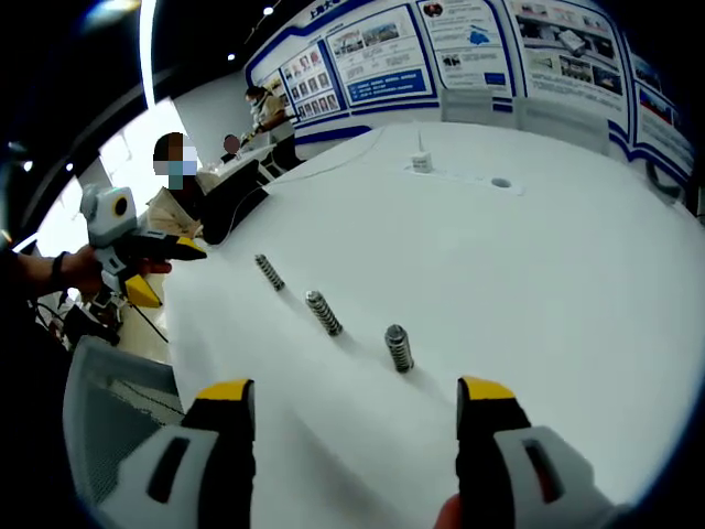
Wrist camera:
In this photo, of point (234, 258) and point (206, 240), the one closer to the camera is point (234, 258).
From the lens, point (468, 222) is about 29.5 cm away.
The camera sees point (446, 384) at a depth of 16.1 cm.
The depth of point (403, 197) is 38.8 cm.
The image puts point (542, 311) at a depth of 17.1 cm.
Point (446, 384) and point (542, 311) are 12.1 cm apart.
